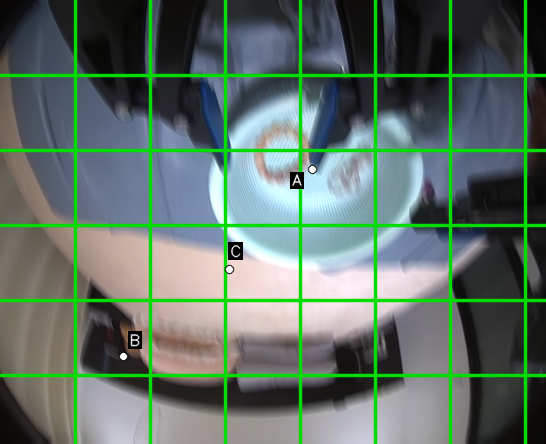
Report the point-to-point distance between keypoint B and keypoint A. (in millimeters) 1875 mm
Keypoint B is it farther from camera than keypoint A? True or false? true
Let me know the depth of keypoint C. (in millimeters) 432 mm
